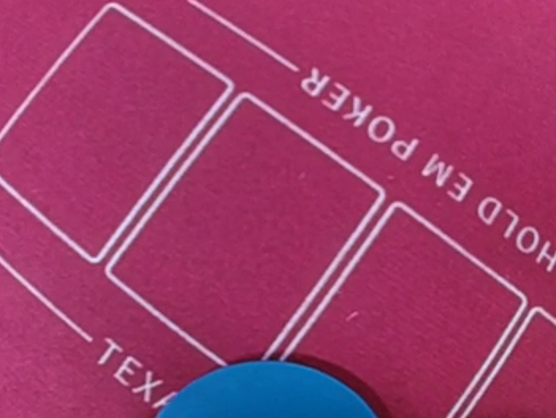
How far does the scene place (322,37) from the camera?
0.355 ft

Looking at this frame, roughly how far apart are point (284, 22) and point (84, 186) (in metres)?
0.053

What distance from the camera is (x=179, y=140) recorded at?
104 mm

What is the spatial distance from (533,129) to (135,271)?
88 mm

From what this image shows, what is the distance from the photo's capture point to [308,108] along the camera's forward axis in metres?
0.106

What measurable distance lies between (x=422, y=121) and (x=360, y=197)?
21 mm

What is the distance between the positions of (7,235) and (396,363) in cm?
8.2

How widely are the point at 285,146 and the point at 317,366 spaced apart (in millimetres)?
43

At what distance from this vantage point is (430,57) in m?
0.108

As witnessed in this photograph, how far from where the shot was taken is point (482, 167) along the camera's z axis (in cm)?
10.5

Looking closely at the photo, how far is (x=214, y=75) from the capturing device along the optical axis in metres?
0.107

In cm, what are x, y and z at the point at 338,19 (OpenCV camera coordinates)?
(1.3, -4.0, 10.9)

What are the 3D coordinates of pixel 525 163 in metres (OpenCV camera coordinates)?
(0.052, -0.009, 0.106)

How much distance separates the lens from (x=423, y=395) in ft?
0.323

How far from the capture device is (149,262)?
3.97 inches

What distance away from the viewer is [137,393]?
97mm

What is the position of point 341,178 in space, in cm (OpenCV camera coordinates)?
(1.2, -0.6, 10.4)

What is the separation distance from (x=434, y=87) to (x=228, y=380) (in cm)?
7.1
